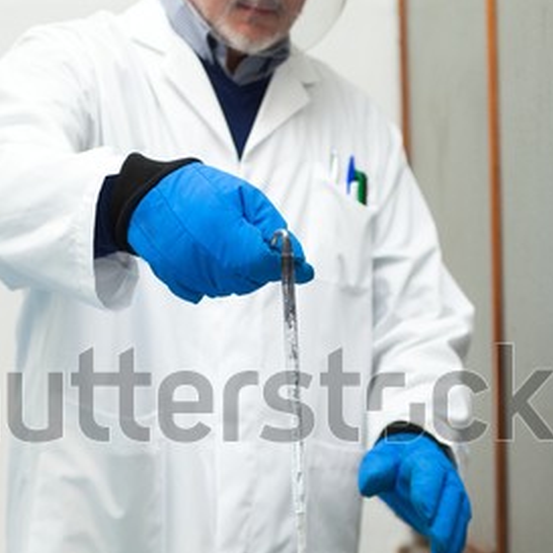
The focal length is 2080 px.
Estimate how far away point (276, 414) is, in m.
2.676
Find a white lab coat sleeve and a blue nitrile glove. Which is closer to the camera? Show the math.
White lab coat sleeve: pixel (416, 312), depth ≈ 283.8 cm
Blue nitrile glove: pixel (205, 231), depth ≈ 223.1 cm
Depths: 223.1 < 283.8
Closer to the camera: blue nitrile glove
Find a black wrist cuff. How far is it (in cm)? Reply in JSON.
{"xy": [136, 189], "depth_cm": 231.3}
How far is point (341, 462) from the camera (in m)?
2.765
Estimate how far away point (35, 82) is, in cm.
263.8
